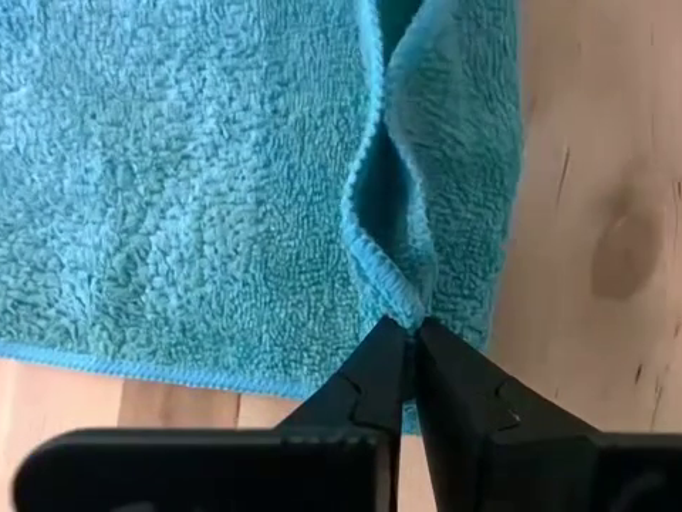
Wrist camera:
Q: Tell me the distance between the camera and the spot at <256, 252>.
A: 14.4 cm
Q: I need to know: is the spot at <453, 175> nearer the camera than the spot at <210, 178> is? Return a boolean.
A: true
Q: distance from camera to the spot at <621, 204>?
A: 12.6 cm
